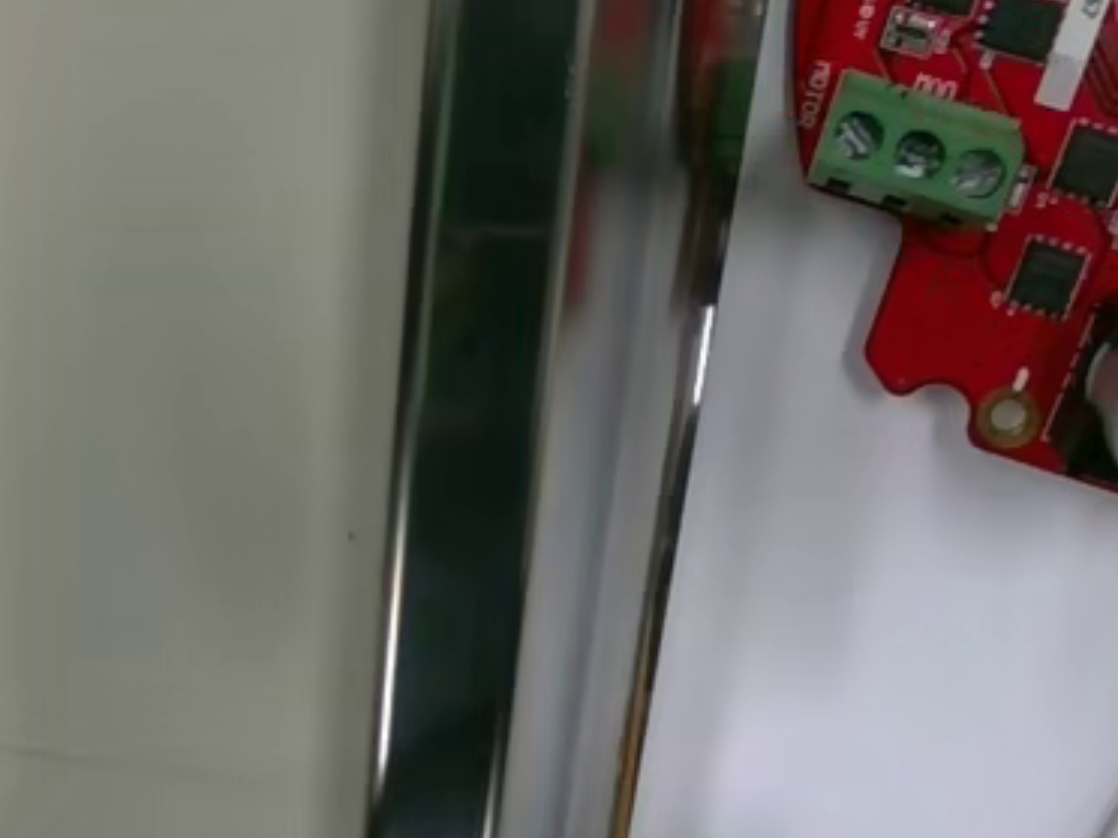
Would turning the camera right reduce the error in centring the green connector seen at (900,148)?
Yes.
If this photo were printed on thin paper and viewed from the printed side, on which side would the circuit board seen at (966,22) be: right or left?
Right.
